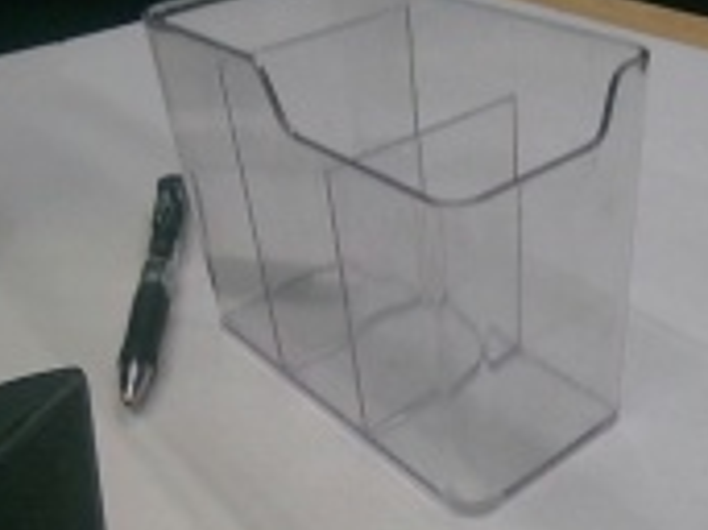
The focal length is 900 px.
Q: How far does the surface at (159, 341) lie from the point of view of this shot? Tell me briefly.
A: I'd estimate 29.2 cm.
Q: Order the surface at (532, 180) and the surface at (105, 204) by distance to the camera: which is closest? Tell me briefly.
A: The surface at (532, 180), I think.
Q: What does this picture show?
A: A clear, open-topped container with dividers stands on a white surface next to a dark pen, with part of a dark object at the lower left.
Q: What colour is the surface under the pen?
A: White or light grey
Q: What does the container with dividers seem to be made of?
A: Clear plastic
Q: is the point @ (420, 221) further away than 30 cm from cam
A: No
